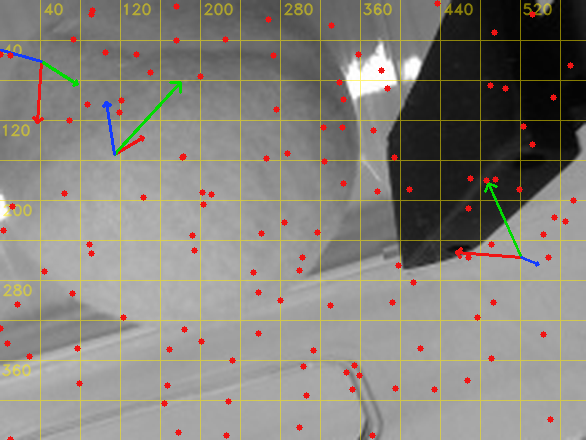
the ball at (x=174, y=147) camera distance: 9.6 cm.
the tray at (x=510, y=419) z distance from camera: 19.7 cm.
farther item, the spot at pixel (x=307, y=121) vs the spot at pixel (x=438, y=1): The spot at pixel (x=438, y=1).
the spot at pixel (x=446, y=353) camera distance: 18.4 cm.
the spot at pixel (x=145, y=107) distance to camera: 9.5 cm.
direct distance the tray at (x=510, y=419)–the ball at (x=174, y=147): 15.3 cm.
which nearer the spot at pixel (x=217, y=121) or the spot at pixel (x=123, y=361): The spot at pixel (x=217, y=121).
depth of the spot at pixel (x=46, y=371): 16.0 cm.
